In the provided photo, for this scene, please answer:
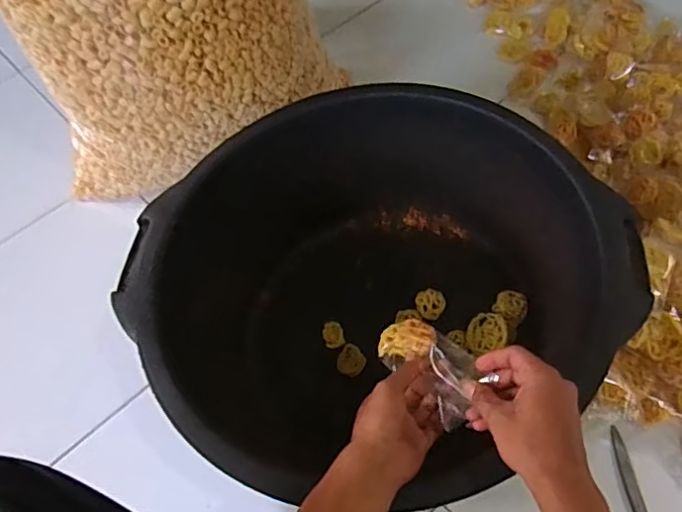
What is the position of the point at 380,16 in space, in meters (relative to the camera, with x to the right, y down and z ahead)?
(0.089, -0.523, 1.244)

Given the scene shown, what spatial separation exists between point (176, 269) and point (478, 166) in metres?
0.430

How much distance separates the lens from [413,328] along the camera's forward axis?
59.6 cm

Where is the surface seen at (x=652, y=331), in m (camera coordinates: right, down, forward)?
(0.408, 0.099, 0.701)

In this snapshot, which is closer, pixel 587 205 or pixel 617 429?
pixel 587 205

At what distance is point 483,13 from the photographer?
46.25 inches

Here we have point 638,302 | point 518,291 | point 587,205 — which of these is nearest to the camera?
point 638,302

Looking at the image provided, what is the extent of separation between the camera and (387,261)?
86.8 cm

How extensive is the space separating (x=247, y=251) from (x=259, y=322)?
0.121 meters

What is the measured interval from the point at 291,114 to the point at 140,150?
261 millimetres

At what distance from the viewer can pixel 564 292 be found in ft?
2.274

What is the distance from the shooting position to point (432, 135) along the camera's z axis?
0.784 metres

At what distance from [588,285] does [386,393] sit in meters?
0.273

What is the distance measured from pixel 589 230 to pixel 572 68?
1.817 feet

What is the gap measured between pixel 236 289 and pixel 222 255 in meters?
0.064

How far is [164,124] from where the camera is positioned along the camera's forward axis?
0.810m

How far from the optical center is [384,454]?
47.4 cm

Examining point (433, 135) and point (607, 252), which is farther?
point (433, 135)

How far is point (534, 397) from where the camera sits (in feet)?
1.404

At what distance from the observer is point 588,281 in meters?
0.613

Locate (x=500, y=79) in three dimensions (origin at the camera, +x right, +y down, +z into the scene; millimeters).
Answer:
(320, -354, 1113)

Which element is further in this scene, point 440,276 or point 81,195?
point 81,195

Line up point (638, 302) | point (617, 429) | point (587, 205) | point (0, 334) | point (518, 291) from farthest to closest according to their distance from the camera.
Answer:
point (0, 334) → point (518, 291) → point (617, 429) → point (587, 205) → point (638, 302)
